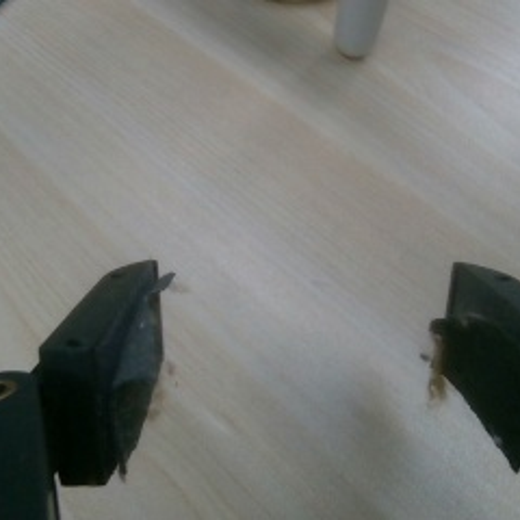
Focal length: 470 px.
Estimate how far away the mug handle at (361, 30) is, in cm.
17.1
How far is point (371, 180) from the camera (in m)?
0.16
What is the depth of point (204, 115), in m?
0.18
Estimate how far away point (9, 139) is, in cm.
17.1
